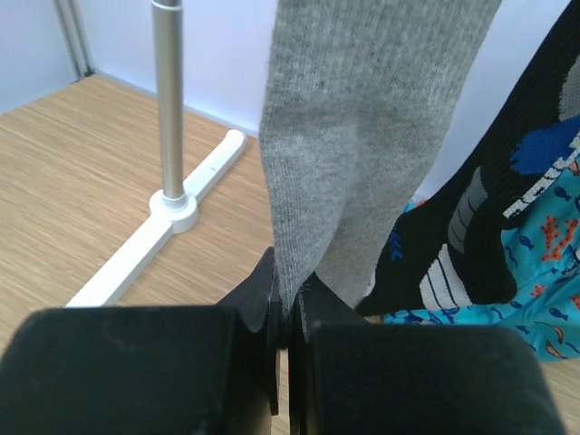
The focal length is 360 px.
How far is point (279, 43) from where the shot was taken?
81mm

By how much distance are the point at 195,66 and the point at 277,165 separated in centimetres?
59.6

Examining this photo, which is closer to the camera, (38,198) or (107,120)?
(38,198)

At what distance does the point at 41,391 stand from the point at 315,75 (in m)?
0.082

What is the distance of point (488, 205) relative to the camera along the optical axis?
0.206 meters

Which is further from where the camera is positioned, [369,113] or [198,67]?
[198,67]

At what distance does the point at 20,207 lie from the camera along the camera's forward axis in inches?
16.96

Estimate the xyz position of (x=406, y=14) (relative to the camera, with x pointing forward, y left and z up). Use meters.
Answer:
(0.086, -0.028, 0.049)

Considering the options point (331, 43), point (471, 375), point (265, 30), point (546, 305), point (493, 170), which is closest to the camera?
point (471, 375)

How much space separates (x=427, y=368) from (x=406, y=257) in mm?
291

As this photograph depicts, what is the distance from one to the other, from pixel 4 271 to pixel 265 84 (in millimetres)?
429

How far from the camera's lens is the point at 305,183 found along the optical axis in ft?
0.328

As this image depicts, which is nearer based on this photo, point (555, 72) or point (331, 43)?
point (331, 43)

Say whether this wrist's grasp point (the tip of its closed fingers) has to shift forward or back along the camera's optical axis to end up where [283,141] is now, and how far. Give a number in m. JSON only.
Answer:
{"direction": "back", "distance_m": 0.055}

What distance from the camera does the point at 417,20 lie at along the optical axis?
3.46 inches

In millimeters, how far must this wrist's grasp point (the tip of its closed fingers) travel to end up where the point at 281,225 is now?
54

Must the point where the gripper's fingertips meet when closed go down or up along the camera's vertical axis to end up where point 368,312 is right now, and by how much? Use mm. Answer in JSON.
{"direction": "down", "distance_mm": 78}

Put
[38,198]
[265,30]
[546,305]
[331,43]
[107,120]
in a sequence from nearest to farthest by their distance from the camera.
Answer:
1. [331,43]
2. [546,305]
3. [38,198]
4. [265,30]
5. [107,120]

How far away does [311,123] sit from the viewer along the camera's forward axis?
0.096 metres

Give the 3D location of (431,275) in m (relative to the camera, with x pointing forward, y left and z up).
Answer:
(0.284, -0.113, -0.047)

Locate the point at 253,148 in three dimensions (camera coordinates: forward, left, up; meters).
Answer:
(0.582, 0.063, 0.113)

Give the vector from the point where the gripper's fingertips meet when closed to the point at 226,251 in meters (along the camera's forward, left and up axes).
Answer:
(0.280, 0.076, -0.024)

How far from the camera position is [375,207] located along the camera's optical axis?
0.136 m

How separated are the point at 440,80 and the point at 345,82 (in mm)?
29

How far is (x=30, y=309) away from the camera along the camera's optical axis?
13.59 inches

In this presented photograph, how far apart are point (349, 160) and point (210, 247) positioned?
1.133 feet

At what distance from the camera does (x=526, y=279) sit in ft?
1.071
